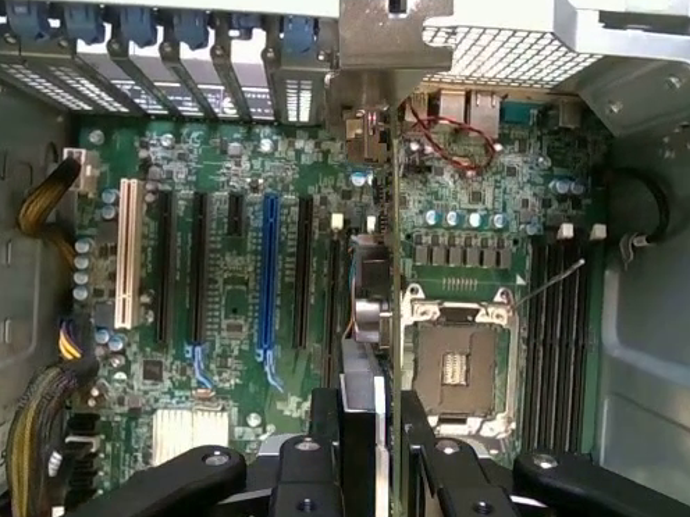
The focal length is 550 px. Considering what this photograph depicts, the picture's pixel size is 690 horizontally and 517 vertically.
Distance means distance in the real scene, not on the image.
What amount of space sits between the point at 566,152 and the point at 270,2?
23.2cm

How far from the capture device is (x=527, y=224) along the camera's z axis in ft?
1.094

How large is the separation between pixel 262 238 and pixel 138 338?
95mm

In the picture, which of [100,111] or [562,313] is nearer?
[100,111]

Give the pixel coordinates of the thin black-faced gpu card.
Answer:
(367,310)

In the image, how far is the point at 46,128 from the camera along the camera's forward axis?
29.1cm

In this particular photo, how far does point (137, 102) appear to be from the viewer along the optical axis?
0.283m

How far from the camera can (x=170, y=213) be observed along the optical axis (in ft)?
1.032

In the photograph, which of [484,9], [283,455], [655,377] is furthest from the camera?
[655,377]

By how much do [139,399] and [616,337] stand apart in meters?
0.287

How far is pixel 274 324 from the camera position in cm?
32.7

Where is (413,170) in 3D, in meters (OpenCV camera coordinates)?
(0.041, -0.052, 0.326)

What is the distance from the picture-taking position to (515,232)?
33.8 cm

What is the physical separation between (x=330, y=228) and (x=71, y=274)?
0.525 feet

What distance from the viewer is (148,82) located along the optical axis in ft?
0.807

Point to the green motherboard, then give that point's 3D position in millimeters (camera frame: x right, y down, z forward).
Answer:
(226, 174), at (-71, -50, 323)

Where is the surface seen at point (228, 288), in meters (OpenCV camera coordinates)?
(-0.069, 0.018, 0.324)

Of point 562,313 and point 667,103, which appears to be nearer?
point 667,103

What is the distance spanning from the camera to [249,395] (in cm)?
32.7
